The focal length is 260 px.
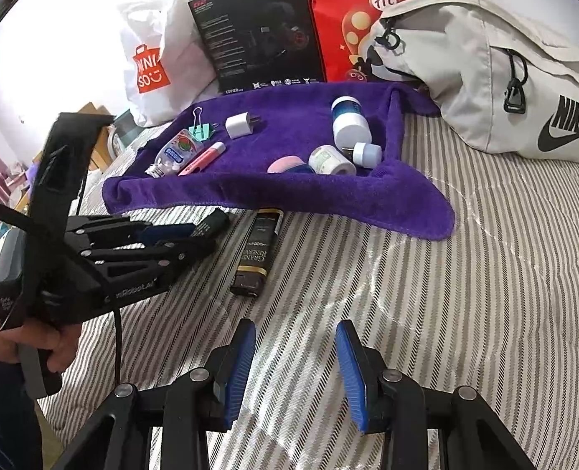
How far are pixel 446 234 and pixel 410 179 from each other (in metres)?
0.048

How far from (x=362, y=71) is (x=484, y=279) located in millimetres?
325

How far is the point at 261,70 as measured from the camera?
1.272 feet

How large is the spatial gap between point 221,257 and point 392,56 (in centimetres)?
28.4

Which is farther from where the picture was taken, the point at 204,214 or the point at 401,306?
the point at 204,214

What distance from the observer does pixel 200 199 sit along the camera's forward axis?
0.794 ft

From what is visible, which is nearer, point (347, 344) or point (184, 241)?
point (347, 344)

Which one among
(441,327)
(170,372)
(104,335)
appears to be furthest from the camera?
(104,335)

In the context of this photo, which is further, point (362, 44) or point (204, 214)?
point (362, 44)

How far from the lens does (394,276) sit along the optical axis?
0.159 meters

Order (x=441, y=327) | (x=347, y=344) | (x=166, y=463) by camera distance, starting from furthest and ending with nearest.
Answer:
(x=441, y=327), (x=347, y=344), (x=166, y=463)

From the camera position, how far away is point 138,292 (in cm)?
12.6

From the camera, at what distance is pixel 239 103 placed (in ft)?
1.174

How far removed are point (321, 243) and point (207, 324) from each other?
0.335 ft

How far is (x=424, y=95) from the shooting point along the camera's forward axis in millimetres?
252

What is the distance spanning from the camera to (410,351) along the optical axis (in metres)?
0.126

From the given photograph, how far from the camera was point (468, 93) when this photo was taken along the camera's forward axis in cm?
18.0

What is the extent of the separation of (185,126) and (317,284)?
13.52 inches

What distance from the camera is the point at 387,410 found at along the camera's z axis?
0.058 m

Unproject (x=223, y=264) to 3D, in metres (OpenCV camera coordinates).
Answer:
(-0.053, 0.023, 0.199)

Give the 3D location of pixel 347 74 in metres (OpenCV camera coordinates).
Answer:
(0.085, -0.247, 0.328)

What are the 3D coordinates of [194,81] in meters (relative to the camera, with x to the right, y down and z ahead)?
(-0.183, -0.303, 0.412)

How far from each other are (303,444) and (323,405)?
2.7 cm
